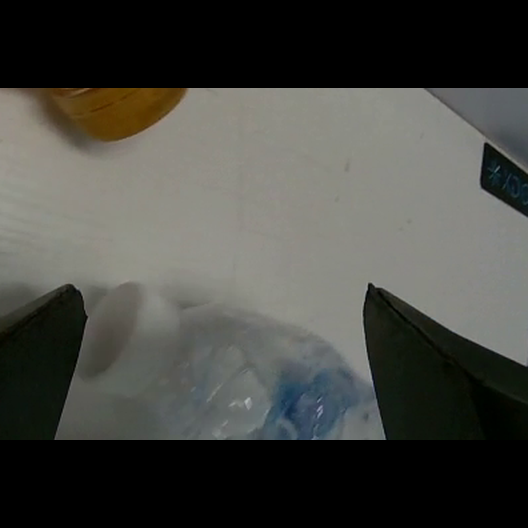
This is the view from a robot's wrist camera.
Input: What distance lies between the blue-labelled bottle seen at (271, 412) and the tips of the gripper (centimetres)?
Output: About 4.0 centimeters
